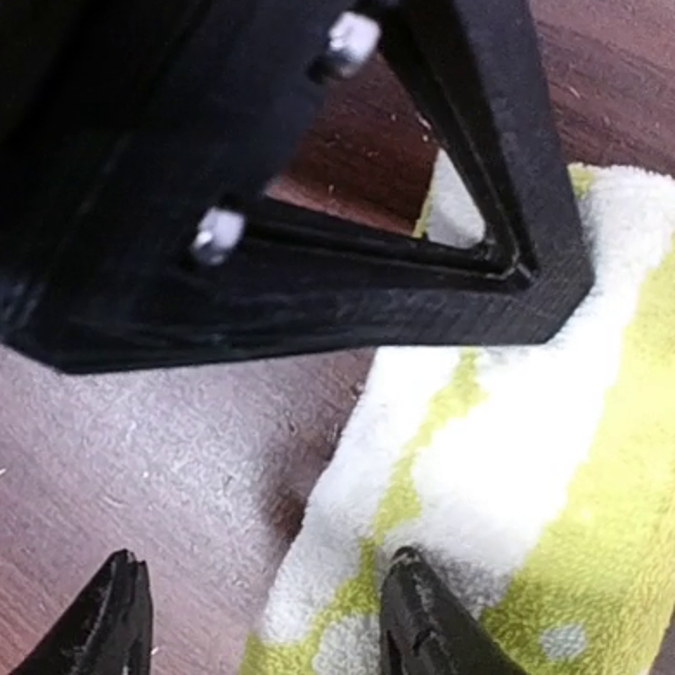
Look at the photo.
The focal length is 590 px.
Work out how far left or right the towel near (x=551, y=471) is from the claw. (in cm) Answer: 4.2 right
